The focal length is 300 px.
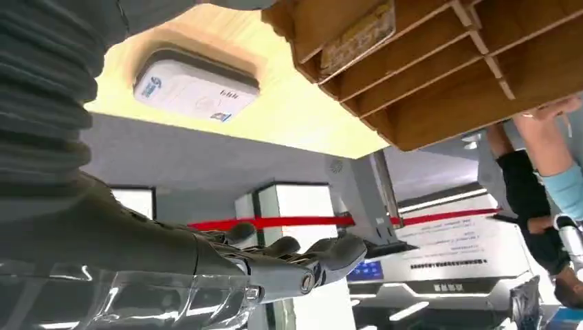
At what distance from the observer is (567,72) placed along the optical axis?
0.708 ft

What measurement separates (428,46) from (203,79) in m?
0.223

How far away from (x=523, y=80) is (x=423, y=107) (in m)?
0.079

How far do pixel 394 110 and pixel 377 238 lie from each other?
1.299 meters

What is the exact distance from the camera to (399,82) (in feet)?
0.816

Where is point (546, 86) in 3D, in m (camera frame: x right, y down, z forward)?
(0.193, -0.061, 0.223)

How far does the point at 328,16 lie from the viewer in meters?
0.215

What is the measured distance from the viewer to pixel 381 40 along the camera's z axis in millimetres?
167

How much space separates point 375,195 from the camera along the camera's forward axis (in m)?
1.592

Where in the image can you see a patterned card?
(358, 34)

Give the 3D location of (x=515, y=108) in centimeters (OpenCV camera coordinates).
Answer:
(17.8, -4.7, 23.5)

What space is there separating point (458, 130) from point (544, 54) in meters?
0.080

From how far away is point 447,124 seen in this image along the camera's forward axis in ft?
0.886

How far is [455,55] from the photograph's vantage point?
21.9 centimetres

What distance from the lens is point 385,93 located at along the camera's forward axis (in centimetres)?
25.7
